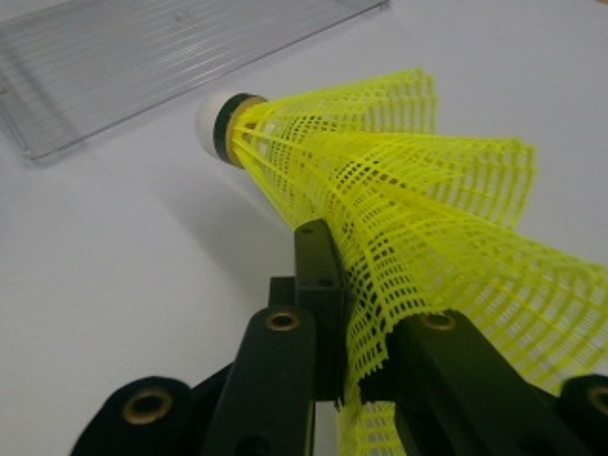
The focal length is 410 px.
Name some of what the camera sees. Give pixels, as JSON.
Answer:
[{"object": "netting", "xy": [430, 219]}]

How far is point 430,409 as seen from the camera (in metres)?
0.063

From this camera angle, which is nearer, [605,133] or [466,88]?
[605,133]

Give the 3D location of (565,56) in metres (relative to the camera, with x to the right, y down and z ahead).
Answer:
(0.157, -0.104, 0.248)

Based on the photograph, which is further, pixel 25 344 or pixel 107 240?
pixel 107 240

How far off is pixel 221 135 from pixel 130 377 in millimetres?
88

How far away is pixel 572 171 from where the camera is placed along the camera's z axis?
0.189 meters

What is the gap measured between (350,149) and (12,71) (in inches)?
9.24

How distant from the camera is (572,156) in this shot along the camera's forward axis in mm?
195

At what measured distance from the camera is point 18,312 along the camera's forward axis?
0.491 ft

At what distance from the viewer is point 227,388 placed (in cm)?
5.6

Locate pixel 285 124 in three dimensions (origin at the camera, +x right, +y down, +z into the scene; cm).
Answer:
(-0.6, -3.4, 13.4)

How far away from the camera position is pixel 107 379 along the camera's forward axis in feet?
0.442

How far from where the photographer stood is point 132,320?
0.483ft

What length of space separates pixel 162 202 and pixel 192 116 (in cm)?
5.9

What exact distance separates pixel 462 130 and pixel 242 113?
0.392 feet

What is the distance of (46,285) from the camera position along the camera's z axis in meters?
0.156

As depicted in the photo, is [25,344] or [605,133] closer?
[25,344]
